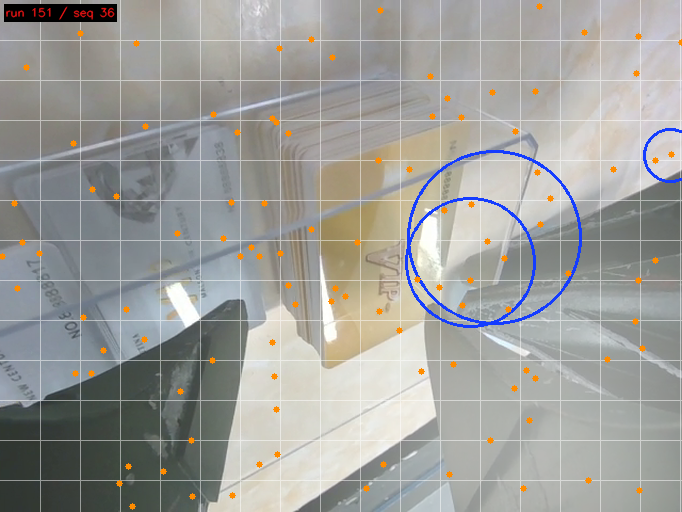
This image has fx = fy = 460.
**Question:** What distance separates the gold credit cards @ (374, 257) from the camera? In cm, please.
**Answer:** 15.0 centimetres.

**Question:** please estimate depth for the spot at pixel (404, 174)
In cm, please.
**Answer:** 13.5 centimetres.

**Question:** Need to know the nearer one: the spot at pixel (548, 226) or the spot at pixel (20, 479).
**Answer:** The spot at pixel (20, 479).

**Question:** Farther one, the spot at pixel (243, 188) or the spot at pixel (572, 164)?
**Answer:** The spot at pixel (572, 164).

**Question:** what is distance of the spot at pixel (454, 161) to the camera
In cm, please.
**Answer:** 14.4 centimetres.

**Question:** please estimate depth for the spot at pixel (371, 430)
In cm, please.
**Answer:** 33.1 centimetres.

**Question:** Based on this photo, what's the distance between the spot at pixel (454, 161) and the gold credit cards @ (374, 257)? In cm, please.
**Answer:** 3.9 centimetres.

